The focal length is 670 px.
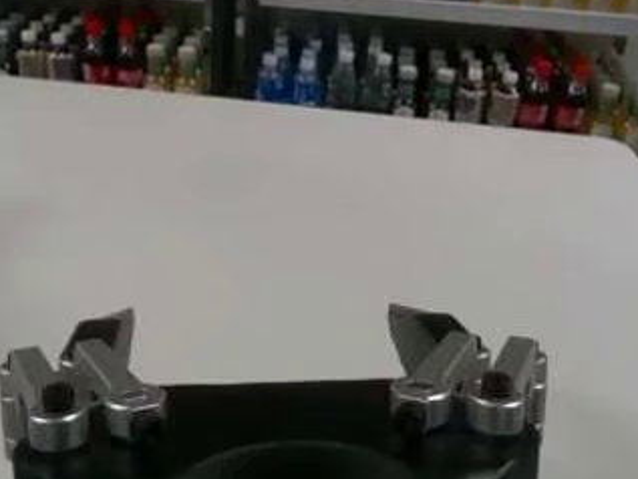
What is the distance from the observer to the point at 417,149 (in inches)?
23.39

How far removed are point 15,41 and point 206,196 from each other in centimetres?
120.6

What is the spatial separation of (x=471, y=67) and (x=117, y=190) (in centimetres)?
113.5

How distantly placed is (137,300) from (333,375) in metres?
0.12

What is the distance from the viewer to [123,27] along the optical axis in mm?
1436

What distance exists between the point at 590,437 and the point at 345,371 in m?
0.13

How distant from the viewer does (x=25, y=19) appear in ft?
5.04

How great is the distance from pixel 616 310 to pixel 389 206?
0.17 metres

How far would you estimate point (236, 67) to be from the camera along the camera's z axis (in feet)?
4.45

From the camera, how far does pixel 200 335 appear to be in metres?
0.37

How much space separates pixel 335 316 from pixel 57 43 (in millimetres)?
1280

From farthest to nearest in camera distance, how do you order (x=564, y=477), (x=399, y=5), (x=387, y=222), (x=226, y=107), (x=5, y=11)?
(x=5, y=11) → (x=399, y=5) → (x=226, y=107) → (x=387, y=222) → (x=564, y=477)

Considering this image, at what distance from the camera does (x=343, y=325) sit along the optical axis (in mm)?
391

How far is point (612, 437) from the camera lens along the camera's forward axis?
0.34 m

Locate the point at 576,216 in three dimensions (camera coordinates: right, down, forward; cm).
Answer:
(19.8, -1.8, 52.8)

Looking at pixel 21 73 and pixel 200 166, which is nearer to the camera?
pixel 200 166

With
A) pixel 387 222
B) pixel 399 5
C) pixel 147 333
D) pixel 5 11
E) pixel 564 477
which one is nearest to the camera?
pixel 564 477

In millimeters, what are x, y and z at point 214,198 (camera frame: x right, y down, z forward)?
(-78, -31, 491)

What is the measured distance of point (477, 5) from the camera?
1.34 metres

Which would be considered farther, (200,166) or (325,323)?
(200,166)

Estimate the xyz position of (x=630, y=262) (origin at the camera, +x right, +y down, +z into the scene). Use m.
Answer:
(0.218, 0.016, 0.481)

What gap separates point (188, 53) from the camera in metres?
1.43

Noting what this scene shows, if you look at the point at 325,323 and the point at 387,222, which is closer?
the point at 325,323
